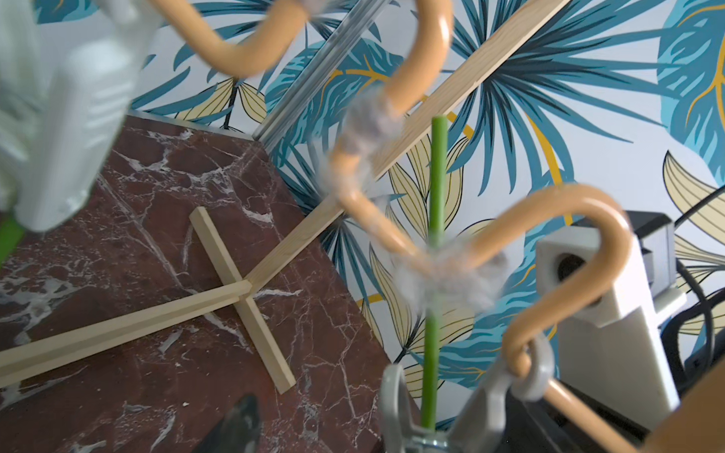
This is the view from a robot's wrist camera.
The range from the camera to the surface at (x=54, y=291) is 13.5 in.
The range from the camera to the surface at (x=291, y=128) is 31.8 in.
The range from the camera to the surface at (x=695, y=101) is 17.8 in.
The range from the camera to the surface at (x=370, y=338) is 26.1 in.
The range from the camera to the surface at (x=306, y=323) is 22.0 in.
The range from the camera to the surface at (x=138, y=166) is 19.6 in.
